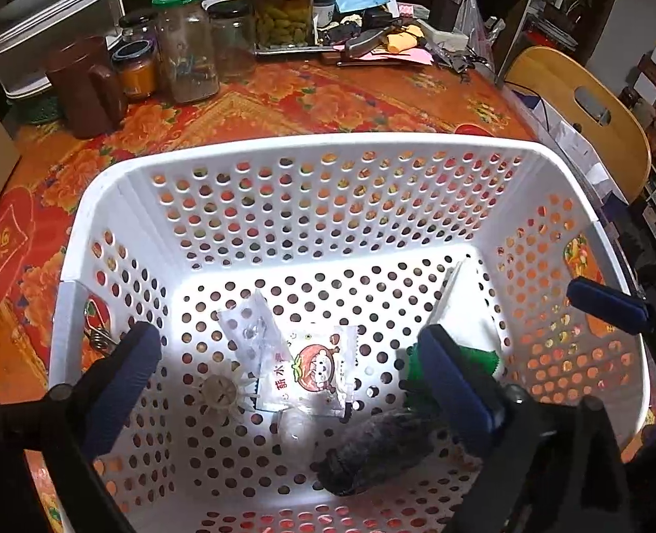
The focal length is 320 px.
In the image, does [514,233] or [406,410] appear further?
[514,233]

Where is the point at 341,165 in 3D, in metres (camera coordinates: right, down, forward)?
(0.008, -0.056, 0.172)

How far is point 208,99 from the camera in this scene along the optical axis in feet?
1.13

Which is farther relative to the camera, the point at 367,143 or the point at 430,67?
the point at 430,67

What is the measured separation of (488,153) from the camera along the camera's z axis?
180 millimetres

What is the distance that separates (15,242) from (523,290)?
50.5 centimetres

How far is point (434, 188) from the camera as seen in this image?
206 millimetres

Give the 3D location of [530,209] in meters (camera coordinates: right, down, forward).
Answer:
(0.161, -0.039, 0.211)

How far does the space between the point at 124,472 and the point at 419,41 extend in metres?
0.63

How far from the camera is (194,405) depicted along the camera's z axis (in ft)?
0.63

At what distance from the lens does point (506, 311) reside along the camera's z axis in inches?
9.79

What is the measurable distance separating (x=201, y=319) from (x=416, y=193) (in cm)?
17.5

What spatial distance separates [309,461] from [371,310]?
119mm

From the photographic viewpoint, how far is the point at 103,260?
0.13 metres

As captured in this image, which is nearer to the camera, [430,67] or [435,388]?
[435,388]

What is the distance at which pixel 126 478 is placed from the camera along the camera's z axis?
0.11 meters

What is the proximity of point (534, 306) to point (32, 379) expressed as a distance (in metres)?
0.43

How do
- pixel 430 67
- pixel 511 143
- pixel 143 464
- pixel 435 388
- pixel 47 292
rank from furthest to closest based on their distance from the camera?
pixel 430 67, pixel 47 292, pixel 511 143, pixel 143 464, pixel 435 388

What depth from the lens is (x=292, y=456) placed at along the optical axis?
0.609 ft

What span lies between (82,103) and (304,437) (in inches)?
16.12

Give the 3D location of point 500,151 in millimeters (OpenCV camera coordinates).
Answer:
(117, -72, 179)

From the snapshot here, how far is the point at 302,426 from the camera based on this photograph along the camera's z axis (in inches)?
7.69

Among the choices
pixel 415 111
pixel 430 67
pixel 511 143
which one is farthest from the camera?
pixel 430 67
